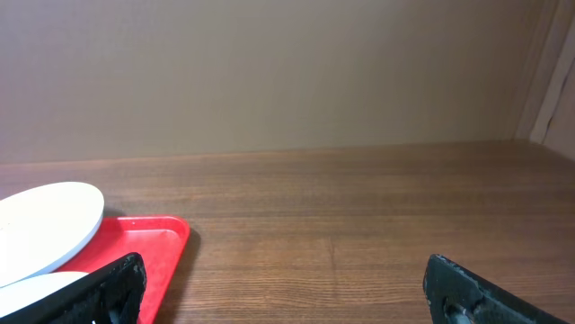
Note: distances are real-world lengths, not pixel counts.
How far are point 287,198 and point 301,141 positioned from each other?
7.65 inches

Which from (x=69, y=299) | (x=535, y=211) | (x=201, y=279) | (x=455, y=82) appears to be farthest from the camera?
(x=455, y=82)

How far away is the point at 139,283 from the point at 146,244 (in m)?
0.32

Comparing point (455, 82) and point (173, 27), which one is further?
point (455, 82)

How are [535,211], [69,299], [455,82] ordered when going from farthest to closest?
[455,82] > [535,211] > [69,299]

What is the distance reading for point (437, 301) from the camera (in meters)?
0.09

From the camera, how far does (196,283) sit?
31.9 cm

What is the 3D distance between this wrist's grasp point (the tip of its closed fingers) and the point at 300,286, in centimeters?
23.6

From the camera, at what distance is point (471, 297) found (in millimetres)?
72

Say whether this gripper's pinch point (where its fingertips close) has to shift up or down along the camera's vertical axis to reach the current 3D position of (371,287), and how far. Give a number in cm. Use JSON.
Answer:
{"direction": "down", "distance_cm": 9.7}

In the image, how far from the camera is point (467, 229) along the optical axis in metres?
0.38

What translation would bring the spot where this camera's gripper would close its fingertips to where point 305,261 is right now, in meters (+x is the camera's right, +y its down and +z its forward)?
(0.024, 0.082, 0.246)

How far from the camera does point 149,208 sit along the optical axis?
17.89 inches

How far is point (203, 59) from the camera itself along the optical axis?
54.7cm

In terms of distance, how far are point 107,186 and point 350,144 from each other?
484 millimetres

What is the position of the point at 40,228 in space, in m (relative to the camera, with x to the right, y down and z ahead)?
(-0.335, 0.092, 0.396)

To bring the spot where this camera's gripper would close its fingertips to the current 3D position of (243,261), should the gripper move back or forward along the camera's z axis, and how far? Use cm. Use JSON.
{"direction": "forward", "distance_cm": 25.0}

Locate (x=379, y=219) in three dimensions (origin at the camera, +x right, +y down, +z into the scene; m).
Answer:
(0.132, 0.081, 0.406)

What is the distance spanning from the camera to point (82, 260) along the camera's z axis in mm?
352

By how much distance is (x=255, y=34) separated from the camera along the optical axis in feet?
1.74

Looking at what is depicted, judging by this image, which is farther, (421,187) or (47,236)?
(421,187)

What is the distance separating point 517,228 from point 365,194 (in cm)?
19.9

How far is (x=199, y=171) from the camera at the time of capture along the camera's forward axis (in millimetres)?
559

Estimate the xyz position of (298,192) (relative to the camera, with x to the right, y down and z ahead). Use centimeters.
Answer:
(2.3, 5.1, 47.9)

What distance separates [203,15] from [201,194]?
12.42 inches

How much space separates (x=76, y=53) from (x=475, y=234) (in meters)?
0.71

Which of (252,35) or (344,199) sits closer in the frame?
(344,199)
